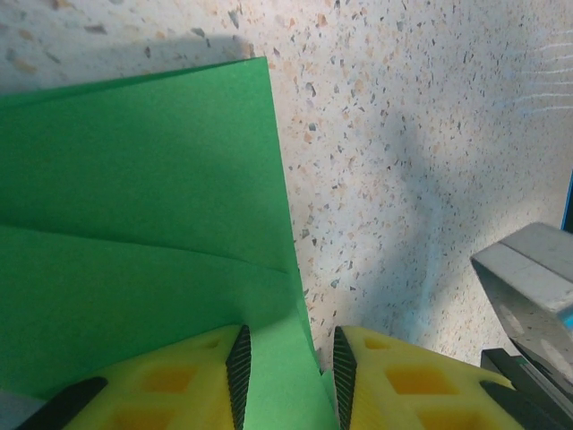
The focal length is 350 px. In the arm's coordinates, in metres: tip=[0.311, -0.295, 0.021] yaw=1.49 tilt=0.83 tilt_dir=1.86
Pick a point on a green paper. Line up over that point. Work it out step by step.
Green paper: at (88, 304)
Spot straight below the gripper: (267, 329)
Error right in the image: about -0.045 m
Error up in the image: about 0.022 m
Image right, in the arm's axes = (cos(yaw), sin(yaw)) = (cos(1.49), sin(1.49)) = (0.081, 0.997)
Image up, in the arm's axes = (-sin(yaw), cos(yaw)) = (-0.997, 0.081)
Move = error right * image right + error up * image up = -0.045 * (0.081, 0.997) + 0.022 * (-0.997, 0.081) = (-0.026, -0.043) m
Target = tip + move = (0.311, -0.295) + (-0.026, -0.043) = (0.285, -0.338) m
Distance to move = sqrt((-0.026)^2 + (-0.043)^2) = 0.050 m
Lined up already (within 0.02 m)? 0.050 >= 0.02, so no
